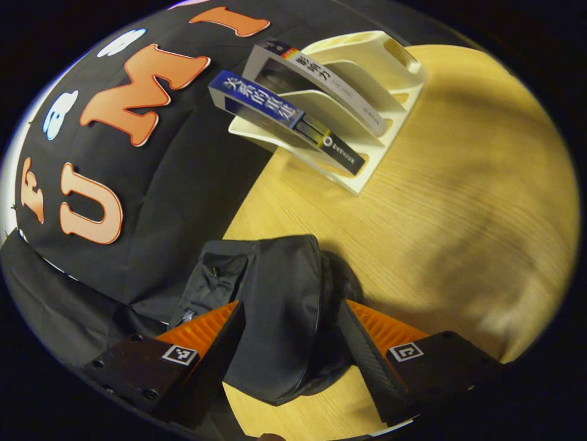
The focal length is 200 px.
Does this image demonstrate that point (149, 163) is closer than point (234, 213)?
Yes

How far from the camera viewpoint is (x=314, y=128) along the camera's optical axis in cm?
22.0

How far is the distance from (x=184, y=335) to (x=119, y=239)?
0.72 m

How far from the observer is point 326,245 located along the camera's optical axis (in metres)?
0.27

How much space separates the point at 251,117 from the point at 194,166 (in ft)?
1.26

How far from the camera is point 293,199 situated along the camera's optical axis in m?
0.40

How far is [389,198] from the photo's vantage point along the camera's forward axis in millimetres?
220

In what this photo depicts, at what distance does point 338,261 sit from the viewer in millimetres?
227

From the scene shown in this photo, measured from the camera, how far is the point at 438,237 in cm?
15.4

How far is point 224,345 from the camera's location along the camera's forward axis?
89mm

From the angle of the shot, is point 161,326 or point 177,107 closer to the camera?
point 177,107

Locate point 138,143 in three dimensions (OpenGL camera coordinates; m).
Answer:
(-0.450, 0.263, -0.395)

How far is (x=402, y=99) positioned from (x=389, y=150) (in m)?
0.14

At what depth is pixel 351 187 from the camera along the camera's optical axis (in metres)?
0.27

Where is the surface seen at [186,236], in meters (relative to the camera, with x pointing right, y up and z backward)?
(-0.401, -0.065, -0.656)

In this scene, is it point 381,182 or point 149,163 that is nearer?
point 381,182

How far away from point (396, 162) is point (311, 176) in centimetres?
18.8
